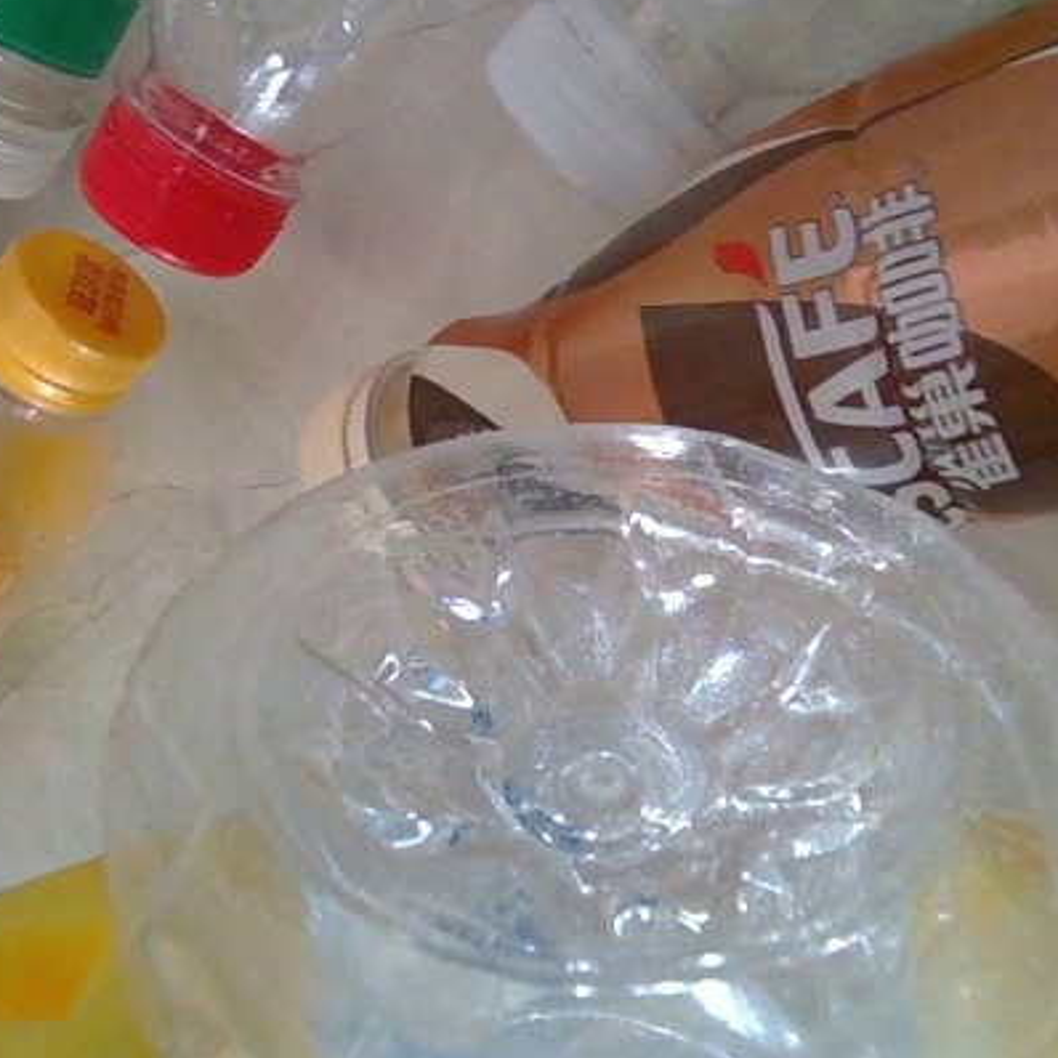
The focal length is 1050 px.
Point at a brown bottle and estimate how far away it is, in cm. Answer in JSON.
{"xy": [998, 336], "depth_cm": 10.1}
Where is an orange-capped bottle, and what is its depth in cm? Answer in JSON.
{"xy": [59, 322], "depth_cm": 17.3}
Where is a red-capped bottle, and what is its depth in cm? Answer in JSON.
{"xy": [187, 176], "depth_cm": 16.1}
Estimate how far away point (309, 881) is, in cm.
7.0
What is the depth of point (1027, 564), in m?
0.15
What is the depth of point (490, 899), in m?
0.07
